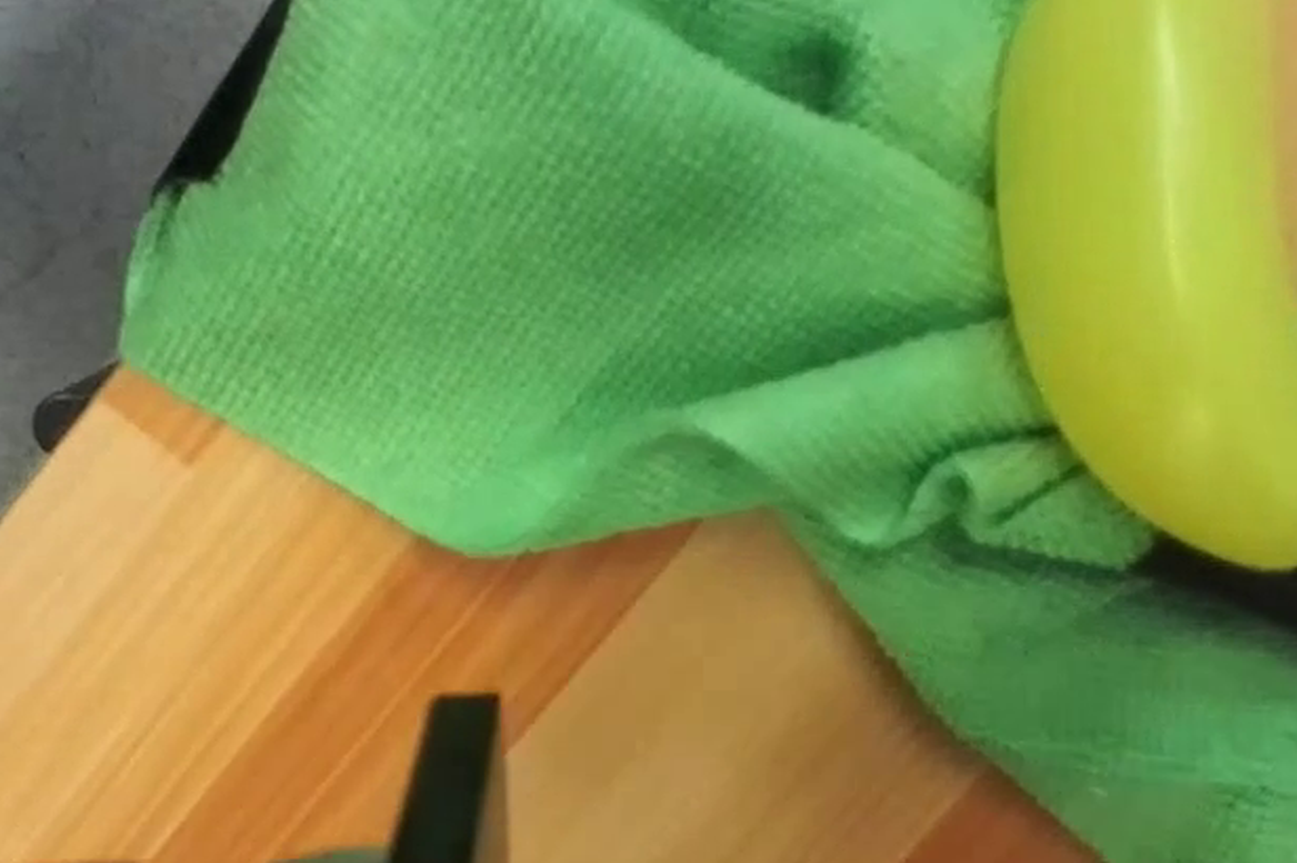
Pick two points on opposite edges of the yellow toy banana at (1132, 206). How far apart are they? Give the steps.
True size ≈ 3.3 cm
Edge pixels: (997, 223), (1281, 188)
Apparent size = √((1281 - 997)² + (223 - 188)²) = 286 px
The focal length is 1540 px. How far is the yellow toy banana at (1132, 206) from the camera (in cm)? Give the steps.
Distance = focal length × true size / apparent size = 1540 × 3.3 / 286 = 17.8 cm
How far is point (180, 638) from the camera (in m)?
0.221
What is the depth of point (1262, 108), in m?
0.185
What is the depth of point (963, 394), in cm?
19.6
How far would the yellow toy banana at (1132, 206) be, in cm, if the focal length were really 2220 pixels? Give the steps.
Distance = focal length × true size / apparent size = 2220 × 3.3 / 286 = 25.6 cm
